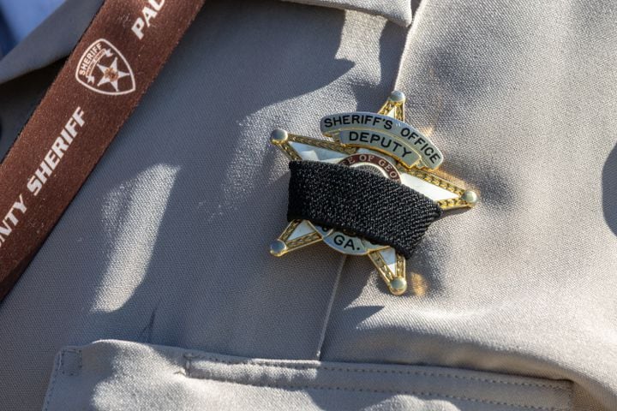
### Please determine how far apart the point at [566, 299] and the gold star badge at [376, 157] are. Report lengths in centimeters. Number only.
8.4

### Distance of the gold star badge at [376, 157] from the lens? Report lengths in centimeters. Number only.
42.1

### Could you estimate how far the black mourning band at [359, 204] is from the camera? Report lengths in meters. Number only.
0.410

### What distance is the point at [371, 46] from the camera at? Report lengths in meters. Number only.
0.459

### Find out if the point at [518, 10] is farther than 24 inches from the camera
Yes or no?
No.

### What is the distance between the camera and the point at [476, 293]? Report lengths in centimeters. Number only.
42.2

